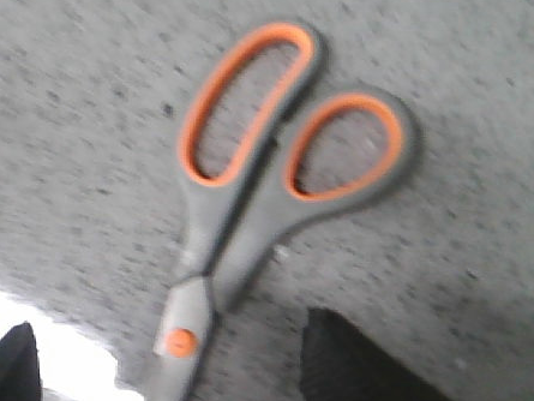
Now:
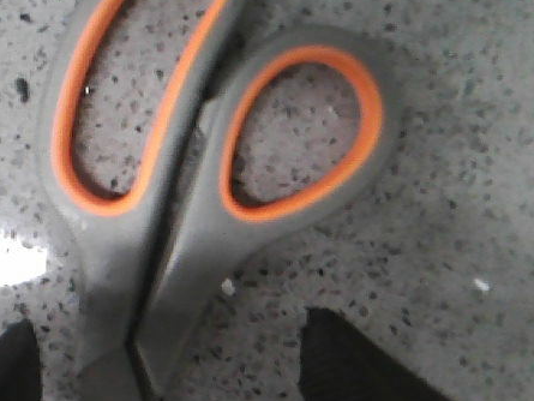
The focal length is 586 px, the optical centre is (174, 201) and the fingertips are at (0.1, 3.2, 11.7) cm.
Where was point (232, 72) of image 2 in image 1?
[303, 109]
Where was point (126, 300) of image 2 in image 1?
[210, 245]
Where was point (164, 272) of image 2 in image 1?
[238, 229]
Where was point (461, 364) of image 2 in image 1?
[451, 332]
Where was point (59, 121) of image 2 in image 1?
[187, 126]
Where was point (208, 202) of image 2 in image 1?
[274, 185]
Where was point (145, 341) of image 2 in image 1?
[218, 277]
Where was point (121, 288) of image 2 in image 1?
[208, 236]
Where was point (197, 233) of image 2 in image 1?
[264, 204]
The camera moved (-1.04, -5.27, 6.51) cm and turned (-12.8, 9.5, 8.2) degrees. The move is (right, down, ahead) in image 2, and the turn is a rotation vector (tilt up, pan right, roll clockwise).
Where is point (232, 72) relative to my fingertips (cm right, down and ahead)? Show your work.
In image 1: (303, 109)
Lens distortion: small
With the camera's turn undone = (303, 109) rotated by (12.8, -9.5, -8.2) degrees = (184, -40)
Shift in y = -40 - 72 = -112 px
Pixels from centre = -40 - 201 = -241 px
Depth = (focal length · move down - pixels from centre · move ahead) / shift = (586 · (-5.27) - (-241) · 6.51) / (-112) = (-3088.22 - (-1568.91)) / (-112) = -1519.31 / (-112) = 13.6 cm
Right of the camera = (x - centre x) · depth / focal length = (232 - 174) · 13.6 / 586 = 1.3 cm
Down from the camera = (y - centre y) · depth / focal length = (72 - 201) · 13.6 / 586 = -3.0 cm
From the fingertips = (right, down, depth) - fingertips = (1.3, -3.0, 13.6) - (0.1, 3.2, 11.7) = (1.2, -6.2, 1.9) cm
Between the fingers? no
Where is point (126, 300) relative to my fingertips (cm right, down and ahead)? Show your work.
In image 1: (210, 245)
Lens distortion: small
With the camera's turn undone = (210, 245) rotated by (12.8, -9.5, -8.2) degrees = (109, 115)
Shift in y = 115 - 300 = -185 px
Pixels from centre = 115 - 201 = -86 px
Depth = (focal length · move down - pixels from centre · move ahead) / shift = (586 · (-5.27) - (-86) · 6.51) / (-185) = (-3088.22 - (-559.86)) / (-185) = -2528.36 / (-185) = 13.7 cm
Right of the camera = (x - centre x) · depth / focal length = (126 - 174) · 13.7 / 586 = -1.1 cm
Down from the camera = (y - centre y) · depth / focal length = (300 - 201) · 13.7 / 586 = 2.3 cm
From the fingertips = (right, down, depth) - fingertips = (-1.1, 2.3, 13.7) - (0.1, 3.2, 11.7) = (-1.2, -0.9, 2.0) cm
Between the fingers? no
